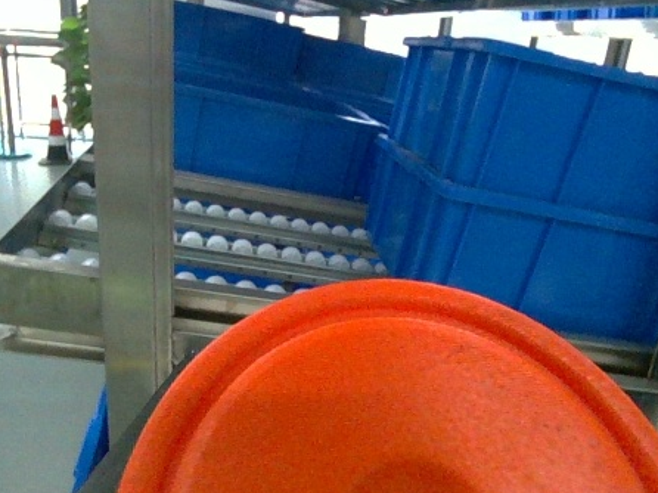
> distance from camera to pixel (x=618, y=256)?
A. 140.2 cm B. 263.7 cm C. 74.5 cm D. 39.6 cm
C
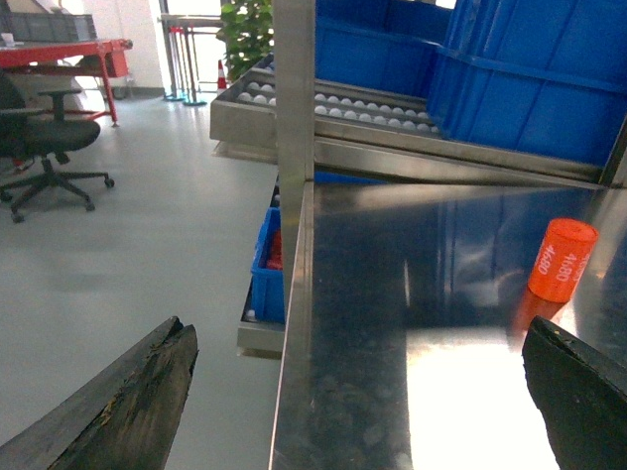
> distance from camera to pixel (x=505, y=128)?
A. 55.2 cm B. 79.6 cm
B
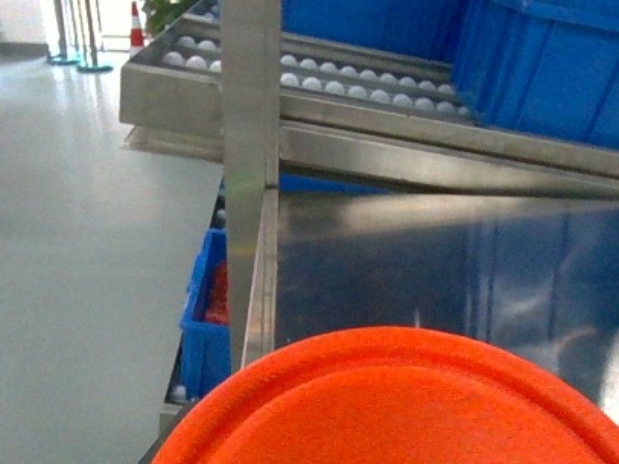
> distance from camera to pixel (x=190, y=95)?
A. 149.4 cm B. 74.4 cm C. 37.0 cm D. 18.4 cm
B
